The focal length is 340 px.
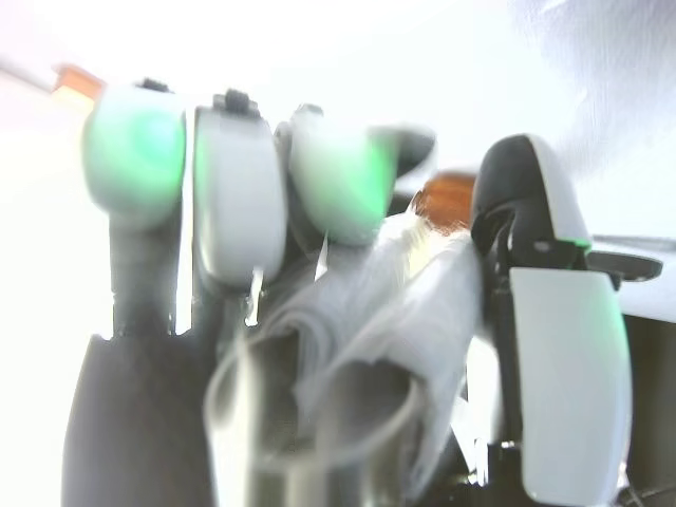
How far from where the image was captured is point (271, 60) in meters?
0.147

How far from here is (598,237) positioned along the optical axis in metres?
0.235
